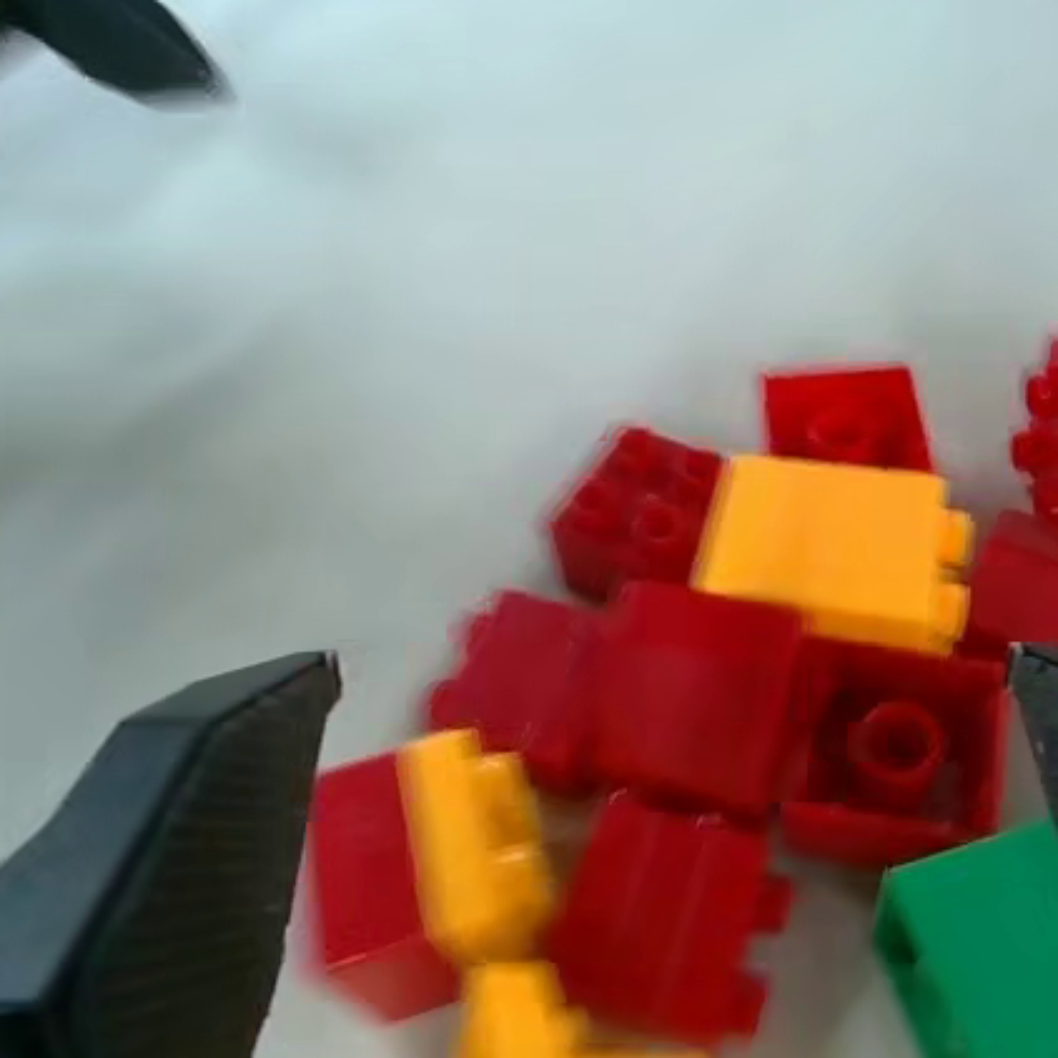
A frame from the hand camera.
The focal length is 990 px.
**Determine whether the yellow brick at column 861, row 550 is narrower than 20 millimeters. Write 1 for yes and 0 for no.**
0

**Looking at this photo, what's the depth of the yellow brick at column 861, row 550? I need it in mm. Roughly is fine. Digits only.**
158

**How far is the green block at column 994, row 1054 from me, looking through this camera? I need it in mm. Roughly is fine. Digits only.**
116

